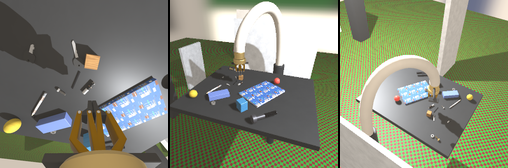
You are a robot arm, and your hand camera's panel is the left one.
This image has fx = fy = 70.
### Judge whether the bolt at pixel (61, 91) lies more than 10cm away from the camera.
yes

### Calculate the distance from the book at pixel (136, 106) to the battery at pixel (88, 87). (Unit: centimeters)
Roughly 16.8cm in a straight line.

### From the pencil at pixel (39, 103), how far is the bolt at pixel (61, 91) (centimeters)?
I'd say 8.3cm.

### Estimate how far the key at pixel (77, 59) lies from the cube at pixel (91, 61) in the physical scene. (Unit: centimeters)
Close to 3.9cm.

### How far is the book at pixel (136, 106) from me, looking through this camera (centimeters)?
Roughly 21.8cm.

### Measure the surface at (159, 126) to the surface at (37, 98), straight line. (Unit: centimeters)
Looks like 47.8cm.

